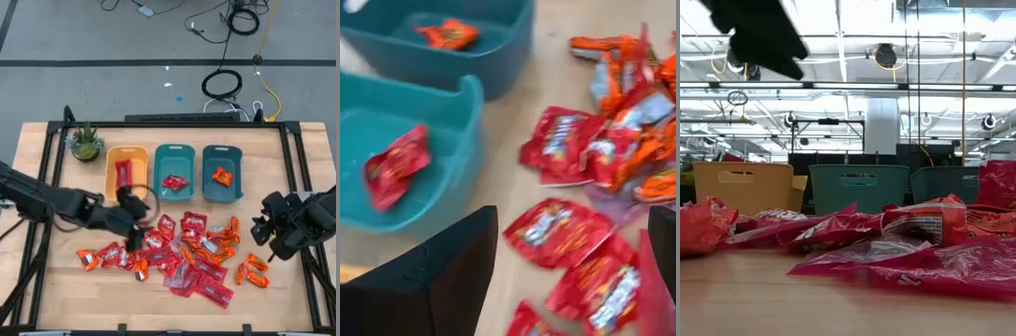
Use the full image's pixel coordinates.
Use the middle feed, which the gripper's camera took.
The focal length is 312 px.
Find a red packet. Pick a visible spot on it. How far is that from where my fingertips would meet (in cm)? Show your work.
Where the fingertips would meet: pixel (579, 220), depth ≈ 11.0 cm
Red packet: pixel (395, 167), depth ≈ 28.8 cm
Forward = object depth − fingertip depth = 28.8 − 11.0 = 17.8 cm
Right of the fingertips ≈ -15.5 cm
Down from the fingertips ≈ -1.8 cm
Total distance = √(forward² + right² + down²) = √(17.8² + (-15.5)² + (-1.8)²) = 23.7 cm
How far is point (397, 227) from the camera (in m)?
0.202
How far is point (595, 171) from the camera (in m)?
0.281
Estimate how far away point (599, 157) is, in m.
0.285
